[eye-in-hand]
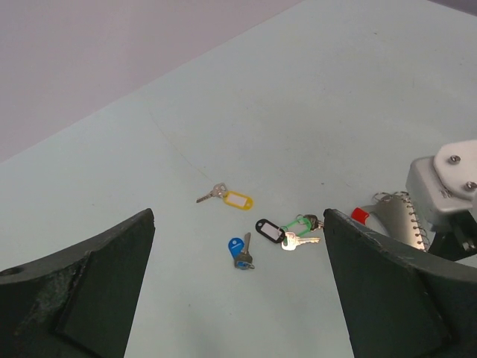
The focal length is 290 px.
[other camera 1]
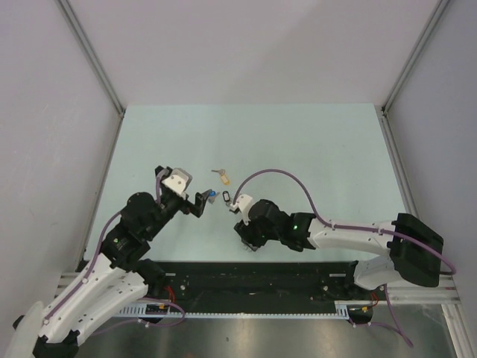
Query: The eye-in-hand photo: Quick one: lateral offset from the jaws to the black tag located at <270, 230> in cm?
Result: right 4.4
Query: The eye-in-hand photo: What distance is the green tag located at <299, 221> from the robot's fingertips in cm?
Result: 28.0
